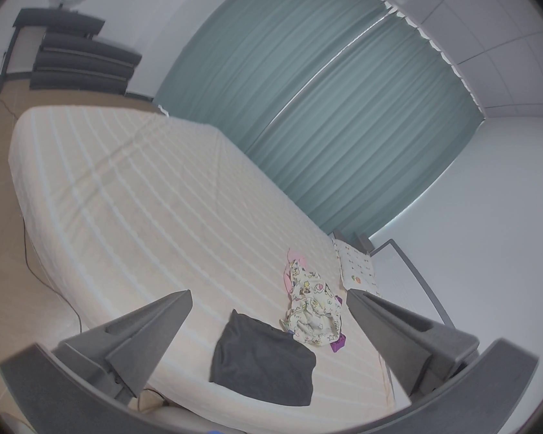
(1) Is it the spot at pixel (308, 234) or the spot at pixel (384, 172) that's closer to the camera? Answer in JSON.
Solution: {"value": "spot at pixel (308, 234)"}
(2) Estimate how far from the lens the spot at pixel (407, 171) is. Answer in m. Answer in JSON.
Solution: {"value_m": 1.47}
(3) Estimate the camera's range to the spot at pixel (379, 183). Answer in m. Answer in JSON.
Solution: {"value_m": 1.59}
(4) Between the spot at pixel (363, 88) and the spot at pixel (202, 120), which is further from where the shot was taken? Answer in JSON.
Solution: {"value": "spot at pixel (202, 120)"}
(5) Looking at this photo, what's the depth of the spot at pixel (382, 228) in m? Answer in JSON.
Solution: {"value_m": 1.72}
